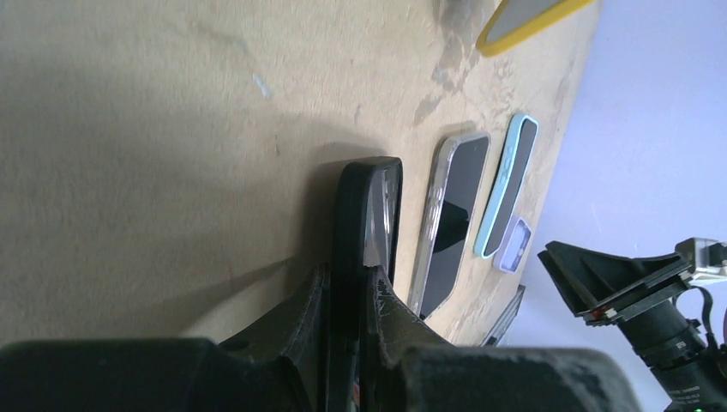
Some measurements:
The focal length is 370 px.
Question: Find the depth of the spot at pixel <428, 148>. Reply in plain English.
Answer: 22.9 cm or so.

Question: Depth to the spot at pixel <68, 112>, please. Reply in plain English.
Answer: That's 8.0 cm.

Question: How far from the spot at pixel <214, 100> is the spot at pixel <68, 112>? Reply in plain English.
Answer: 3.6 cm or so.

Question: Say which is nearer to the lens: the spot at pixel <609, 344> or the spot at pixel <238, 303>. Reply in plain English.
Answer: The spot at pixel <238, 303> is closer to the camera.

